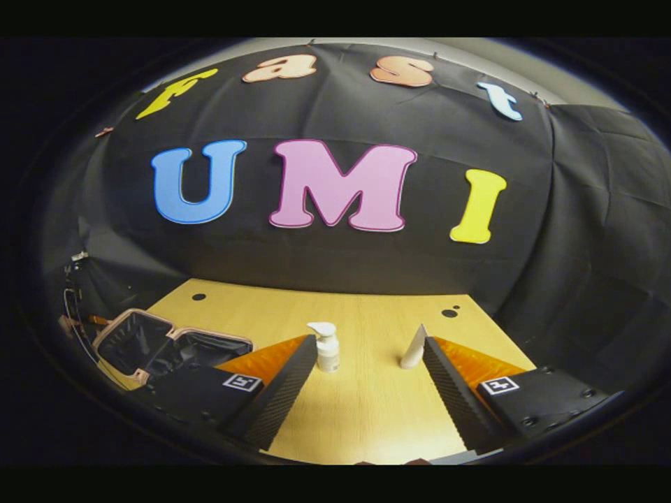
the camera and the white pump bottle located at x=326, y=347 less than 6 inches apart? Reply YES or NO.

NO

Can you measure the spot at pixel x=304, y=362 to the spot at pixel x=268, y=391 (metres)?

Approximately 0.047 metres

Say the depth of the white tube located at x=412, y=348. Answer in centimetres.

Approximately 37.7 centimetres

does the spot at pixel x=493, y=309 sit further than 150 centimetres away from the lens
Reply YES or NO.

NO

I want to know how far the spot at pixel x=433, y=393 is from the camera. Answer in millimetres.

Approximately 313 millimetres

